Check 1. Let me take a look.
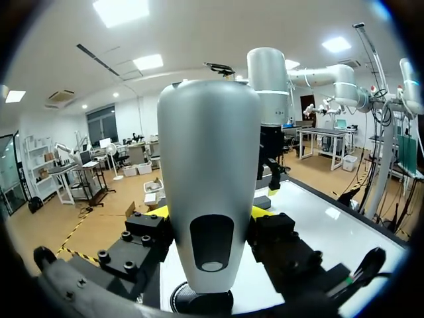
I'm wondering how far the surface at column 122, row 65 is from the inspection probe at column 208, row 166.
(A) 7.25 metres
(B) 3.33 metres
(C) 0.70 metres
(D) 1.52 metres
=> B
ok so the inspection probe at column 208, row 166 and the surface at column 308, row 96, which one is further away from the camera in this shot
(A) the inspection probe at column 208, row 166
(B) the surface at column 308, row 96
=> B
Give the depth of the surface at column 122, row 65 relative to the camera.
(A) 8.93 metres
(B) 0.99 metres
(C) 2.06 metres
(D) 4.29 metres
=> C
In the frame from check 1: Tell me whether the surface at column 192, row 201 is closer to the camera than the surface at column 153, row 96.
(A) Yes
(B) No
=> A
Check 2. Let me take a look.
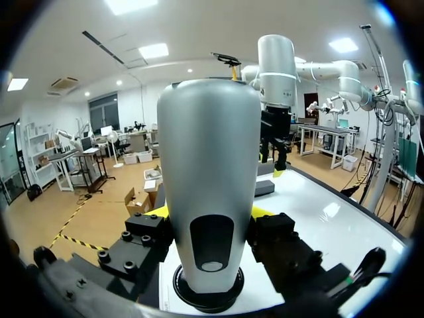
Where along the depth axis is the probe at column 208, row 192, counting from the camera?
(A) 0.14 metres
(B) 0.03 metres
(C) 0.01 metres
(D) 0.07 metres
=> D
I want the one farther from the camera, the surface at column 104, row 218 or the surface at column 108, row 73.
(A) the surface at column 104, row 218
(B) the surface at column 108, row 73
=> B
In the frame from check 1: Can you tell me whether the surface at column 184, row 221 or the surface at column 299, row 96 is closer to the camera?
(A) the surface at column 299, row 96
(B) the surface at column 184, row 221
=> B
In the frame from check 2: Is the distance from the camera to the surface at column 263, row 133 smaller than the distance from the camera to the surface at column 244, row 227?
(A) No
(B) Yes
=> A
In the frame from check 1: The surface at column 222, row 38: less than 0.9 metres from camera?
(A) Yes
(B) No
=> B
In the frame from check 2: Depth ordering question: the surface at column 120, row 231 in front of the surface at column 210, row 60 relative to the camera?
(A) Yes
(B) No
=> A
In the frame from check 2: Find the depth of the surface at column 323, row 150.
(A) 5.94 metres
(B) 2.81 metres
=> B
